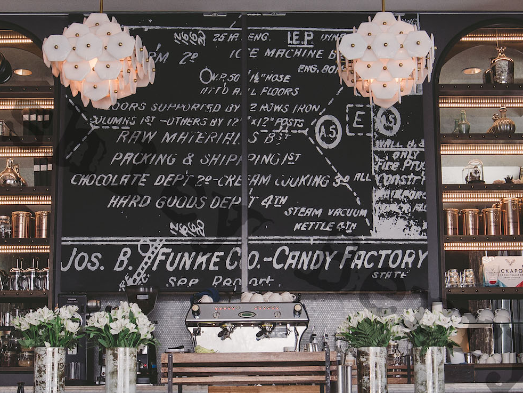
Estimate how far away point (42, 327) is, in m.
3.38
